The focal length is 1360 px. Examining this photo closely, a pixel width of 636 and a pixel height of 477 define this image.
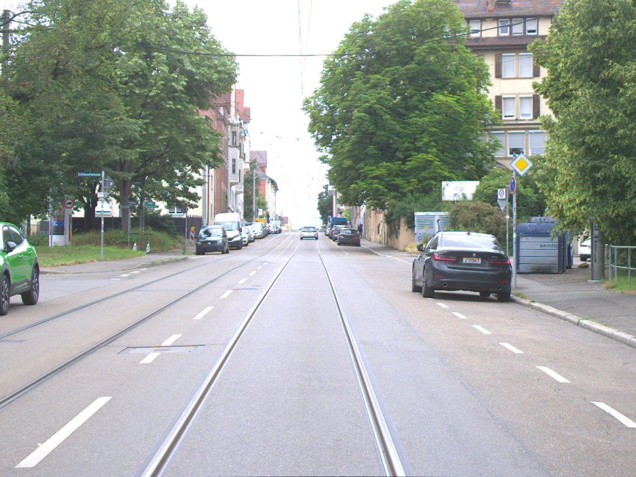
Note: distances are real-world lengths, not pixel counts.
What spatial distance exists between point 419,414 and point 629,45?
16731 millimetres

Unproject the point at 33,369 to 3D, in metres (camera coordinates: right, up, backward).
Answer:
(-2.92, -1.34, -14.04)

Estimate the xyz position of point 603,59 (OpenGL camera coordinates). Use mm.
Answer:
(5474, 3402, -26054)

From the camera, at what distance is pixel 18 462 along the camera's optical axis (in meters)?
8.63

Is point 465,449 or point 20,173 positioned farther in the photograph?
point 20,173

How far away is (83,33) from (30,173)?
6349 mm

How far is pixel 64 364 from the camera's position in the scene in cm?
1456

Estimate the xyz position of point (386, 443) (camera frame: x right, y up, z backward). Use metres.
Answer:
(0.47, -1.39, -9.35)

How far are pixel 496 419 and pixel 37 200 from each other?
43.9m

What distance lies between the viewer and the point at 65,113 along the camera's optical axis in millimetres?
56599

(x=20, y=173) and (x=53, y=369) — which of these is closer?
(x=53, y=369)

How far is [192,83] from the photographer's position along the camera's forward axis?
243 feet

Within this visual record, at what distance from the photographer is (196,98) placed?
245ft

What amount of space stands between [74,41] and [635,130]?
2870cm

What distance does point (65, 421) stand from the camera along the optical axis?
10498 millimetres

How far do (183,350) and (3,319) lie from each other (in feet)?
20.3

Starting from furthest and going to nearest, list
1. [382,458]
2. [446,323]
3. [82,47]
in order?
[82,47]
[446,323]
[382,458]

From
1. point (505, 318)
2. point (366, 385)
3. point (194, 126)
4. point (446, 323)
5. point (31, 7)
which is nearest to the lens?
point (366, 385)

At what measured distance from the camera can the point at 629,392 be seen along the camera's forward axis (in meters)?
13.0

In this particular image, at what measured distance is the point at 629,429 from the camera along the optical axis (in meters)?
10.5

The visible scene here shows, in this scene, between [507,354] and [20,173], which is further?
[20,173]

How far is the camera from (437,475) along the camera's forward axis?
27.0 ft

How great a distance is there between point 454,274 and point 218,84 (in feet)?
172
